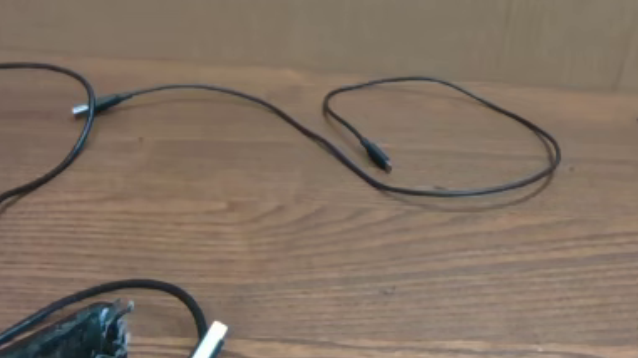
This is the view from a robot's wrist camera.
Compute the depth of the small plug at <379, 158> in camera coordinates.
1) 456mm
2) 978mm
1
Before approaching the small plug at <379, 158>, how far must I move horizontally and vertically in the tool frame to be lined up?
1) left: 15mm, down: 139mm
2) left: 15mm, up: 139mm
1
